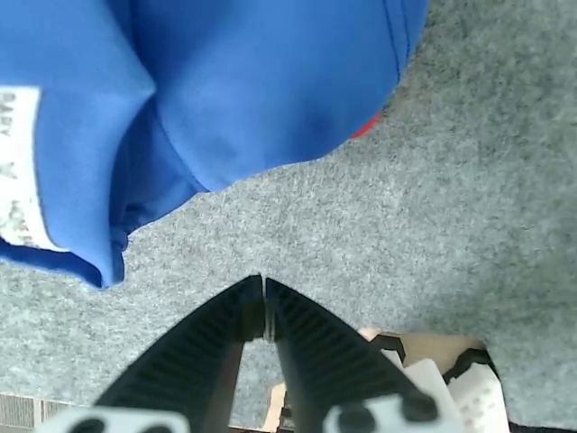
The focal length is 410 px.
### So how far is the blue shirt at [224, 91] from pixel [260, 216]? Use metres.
about 0.092 m

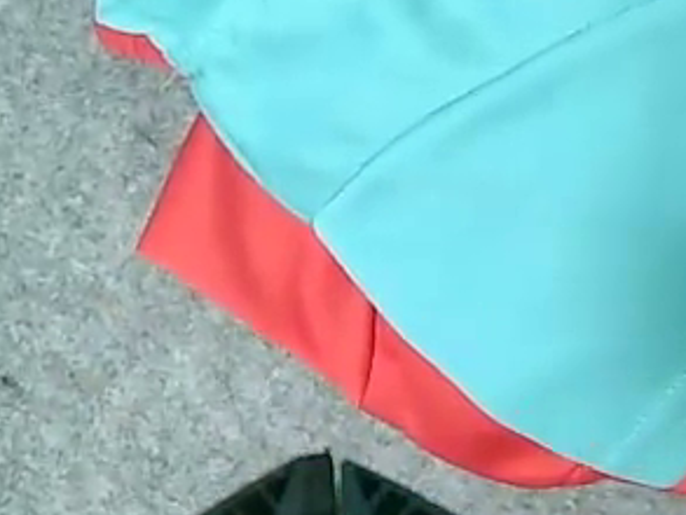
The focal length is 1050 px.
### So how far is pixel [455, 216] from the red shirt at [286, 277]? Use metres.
about 0.068 m

